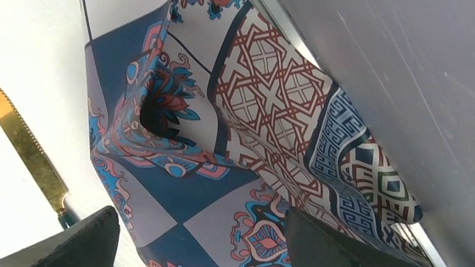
For horizontal centring in the image, the teal-handled knife at pixel <29, 149> has to move to the right.
From the camera's view, relative to the dark green handle at pixel <66, 219>, the cloth at pixel <219, 131> is on the right.
Pushing the dark green handle at pixel <66, 219> to the cloth at pixel <219, 131> moves it, in depth from the camera, closer
Looking at the image, the dark green handle at pixel <66, 219> is positioned relative to the teal-handled knife at pixel <29, 149> in this vertical direction: down.
The way the cloth at pixel <219, 131> must go, vertically in the frame, to land at the dark green handle at pixel <66, 219> is down.
